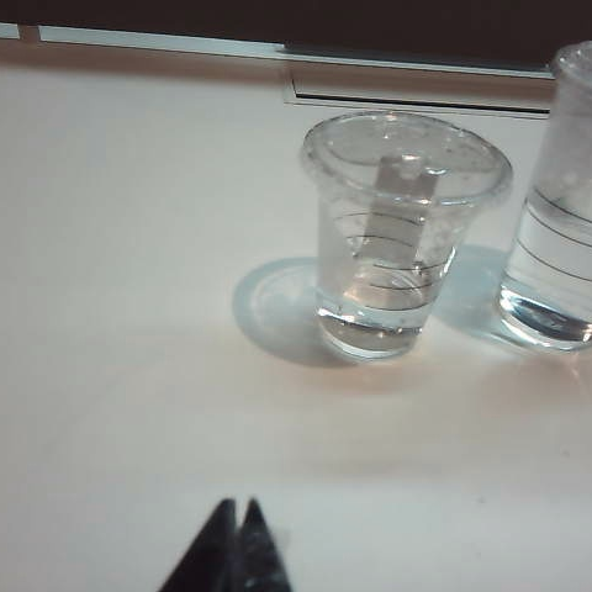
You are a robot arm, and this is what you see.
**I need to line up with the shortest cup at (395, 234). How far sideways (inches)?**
Right 2 inches.

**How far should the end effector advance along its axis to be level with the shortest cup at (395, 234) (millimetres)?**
164 millimetres.

